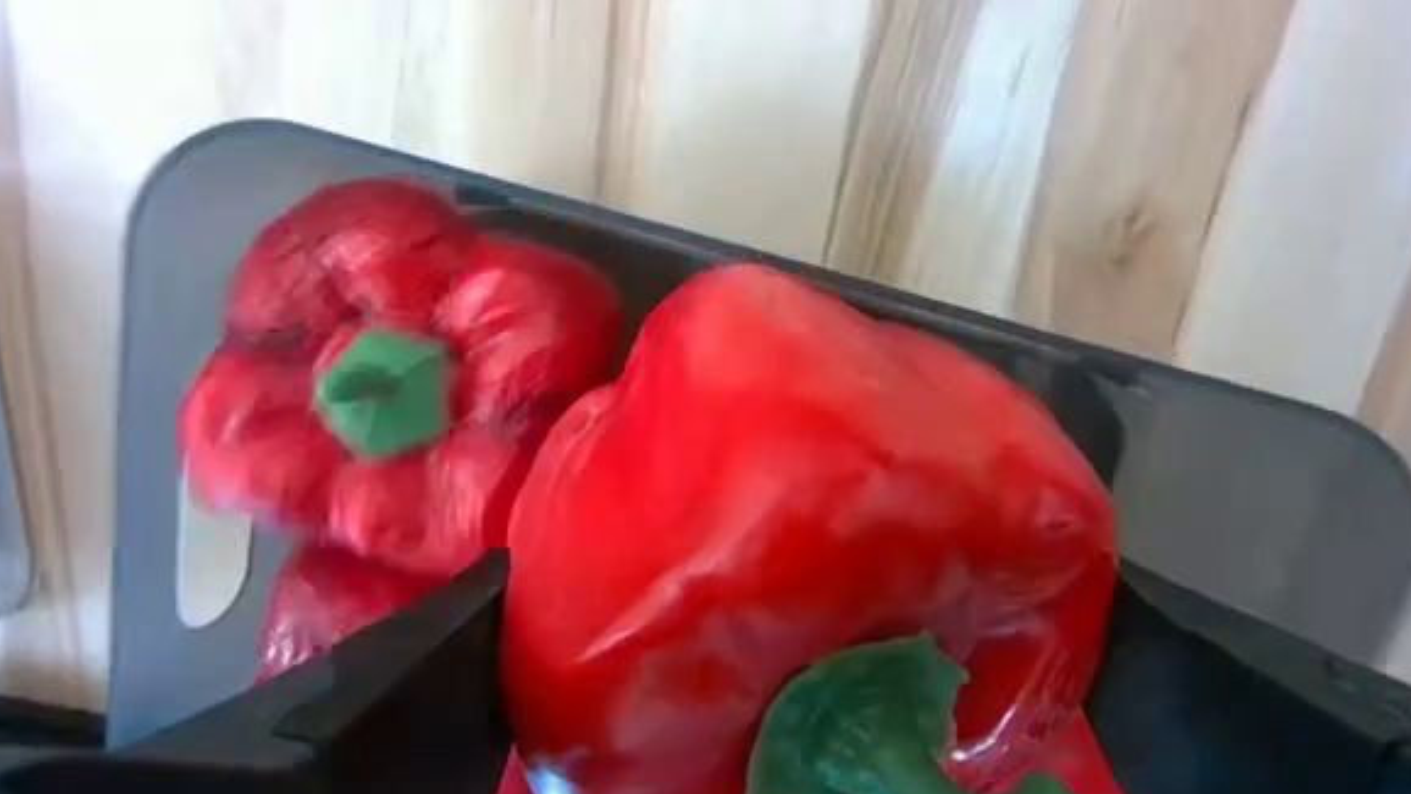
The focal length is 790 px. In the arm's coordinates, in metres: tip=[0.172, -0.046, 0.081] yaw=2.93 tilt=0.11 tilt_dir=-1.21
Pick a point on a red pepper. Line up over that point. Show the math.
Red pepper: at (823, 609)
Spot straight below the gripper: (802, 585)
Offset right in the picture ≈ 0.000 m
Offset up in the picture ≈ 0.012 m, ignoring height (the point only appears below the landing spot because of the viewpoint)
Picture right, in the arm's axes = (cos(yaw), sin(yaw)) = (cos(2.93), sin(2.93)) = (-0.978, 0.210)
Picture up, in the arm's axes = (-sin(yaw), cos(yaw)) = (-0.210, -0.978)
Move = offset right · picture right + offset up · picture up = 0.000 · (-0.978, 0.210) + 0.012 · (-0.210, -0.978) = (-0.003, -0.012) m
Goal = tip + move = (0.172, -0.046) + (-0.003, -0.012) = (0.169, -0.058) m
Length of the move = √((-0.003)² + (-0.012)²) = 0.012 m
Lined up already (within 0.02 m)? 0.012 < 0.02, so yes
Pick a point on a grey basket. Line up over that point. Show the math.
Grey basket: at (259, 169)
Spot straight below the gripper: (802, 585)
Offset right in the picture ≈ -0.131 m
Offset up in the picture ≈ 0.064 m
Picture right, in the arm's axes = (cos(yaw), sin(yaw)) = (cos(2.93), sin(2.93)) = (-0.978, 0.210)
Picture up, in the arm's axes = (-sin(yaw), cos(yaw)) = (-0.210, -0.978)
Move = offset right · picture right + offset up · picture up = -0.131 · (-0.978, 0.210) + 0.064 · (-0.210, -0.978) = (0.115, -0.090) m
Goal = tip + move = (0.172, -0.046) + (0.115, -0.090) = (0.287, -0.136) m
Length of the move = √(0.115² + (-0.090)²) = 0.146 m
Lined up already (within 0.02 m)? 0.146 ≥ 0.02, so no
